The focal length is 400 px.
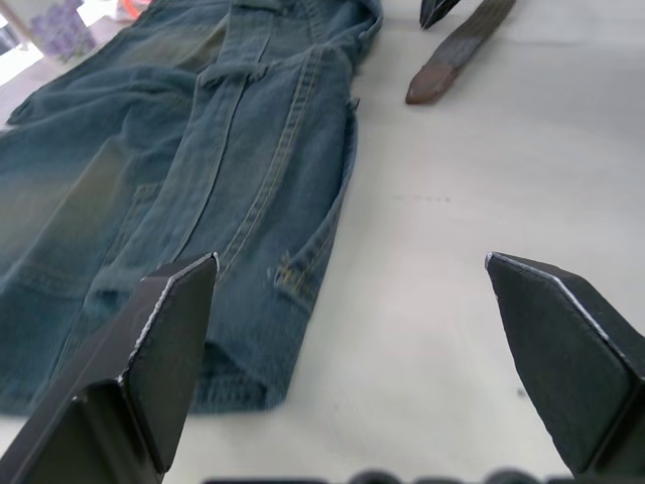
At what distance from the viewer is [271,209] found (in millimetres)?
223

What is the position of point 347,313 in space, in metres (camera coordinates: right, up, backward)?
(0.011, -0.032, -0.181)

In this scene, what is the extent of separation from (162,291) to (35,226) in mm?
285

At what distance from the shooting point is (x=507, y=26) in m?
0.305

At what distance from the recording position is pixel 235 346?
0.556ft

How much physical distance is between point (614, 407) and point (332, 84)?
0.265 metres

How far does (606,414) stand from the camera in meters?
0.062

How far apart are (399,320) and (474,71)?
200 mm

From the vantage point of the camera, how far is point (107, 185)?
300mm

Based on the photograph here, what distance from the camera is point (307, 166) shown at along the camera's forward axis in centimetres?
23.9

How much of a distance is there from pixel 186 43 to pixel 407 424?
0.438 metres

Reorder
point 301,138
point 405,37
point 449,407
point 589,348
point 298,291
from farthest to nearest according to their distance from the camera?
1. point 405,37
2. point 301,138
3. point 298,291
4. point 449,407
5. point 589,348

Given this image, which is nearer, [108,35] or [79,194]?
[79,194]

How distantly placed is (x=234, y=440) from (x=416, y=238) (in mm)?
121

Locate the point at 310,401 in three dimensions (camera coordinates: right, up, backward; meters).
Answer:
(-0.005, -0.064, -0.159)

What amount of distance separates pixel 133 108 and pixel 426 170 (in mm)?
282

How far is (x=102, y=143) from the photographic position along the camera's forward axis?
345mm

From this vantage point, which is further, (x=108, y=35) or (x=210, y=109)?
(x=108, y=35)

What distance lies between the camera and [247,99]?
305 mm

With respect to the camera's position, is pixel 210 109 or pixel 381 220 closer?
pixel 381 220

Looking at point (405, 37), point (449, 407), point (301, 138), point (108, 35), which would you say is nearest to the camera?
point (449, 407)

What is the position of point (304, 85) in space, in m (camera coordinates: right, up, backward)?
(-0.013, 0.113, -0.286)

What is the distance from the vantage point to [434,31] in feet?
1.065
